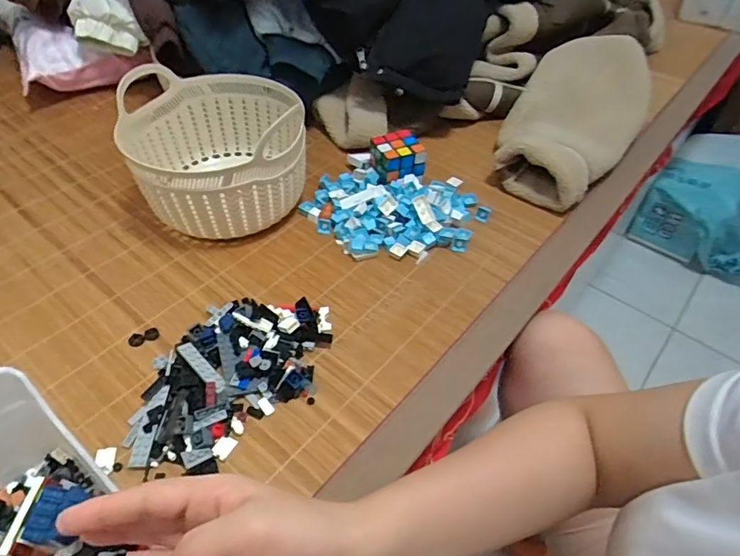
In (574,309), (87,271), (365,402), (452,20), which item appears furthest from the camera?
(574,309)

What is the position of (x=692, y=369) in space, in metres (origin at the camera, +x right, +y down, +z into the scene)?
(0.745, 0.211, 1.167)

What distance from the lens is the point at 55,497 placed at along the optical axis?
32.6 centimetres

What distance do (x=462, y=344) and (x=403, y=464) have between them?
5.98 inches

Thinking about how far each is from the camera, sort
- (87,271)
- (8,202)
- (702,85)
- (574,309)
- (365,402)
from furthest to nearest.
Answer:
(574,309), (702,85), (8,202), (87,271), (365,402)

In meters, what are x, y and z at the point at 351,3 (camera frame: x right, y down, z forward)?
(-0.028, -0.402, 0.740)

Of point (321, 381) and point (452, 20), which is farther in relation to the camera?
point (452, 20)

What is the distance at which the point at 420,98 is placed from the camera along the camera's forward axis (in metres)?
0.801

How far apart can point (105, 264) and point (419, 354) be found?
400 millimetres

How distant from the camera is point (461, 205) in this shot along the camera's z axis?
27.99 inches

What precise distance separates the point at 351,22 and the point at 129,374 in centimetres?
58.1

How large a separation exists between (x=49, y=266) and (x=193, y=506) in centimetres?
47.7

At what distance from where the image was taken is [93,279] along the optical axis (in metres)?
0.603

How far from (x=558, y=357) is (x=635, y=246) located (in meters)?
0.975

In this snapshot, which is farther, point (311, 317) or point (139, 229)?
point (139, 229)

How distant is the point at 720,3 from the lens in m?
1.152

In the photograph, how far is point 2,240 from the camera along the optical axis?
64.7cm

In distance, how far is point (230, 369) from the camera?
510 millimetres

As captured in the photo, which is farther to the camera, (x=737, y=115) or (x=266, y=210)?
(x=737, y=115)

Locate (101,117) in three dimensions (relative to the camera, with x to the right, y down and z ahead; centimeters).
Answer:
(-45.4, -27.1, 85.3)

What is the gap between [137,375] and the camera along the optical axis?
517 millimetres

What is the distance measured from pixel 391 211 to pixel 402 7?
0.351m

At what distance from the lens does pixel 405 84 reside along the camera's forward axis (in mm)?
772
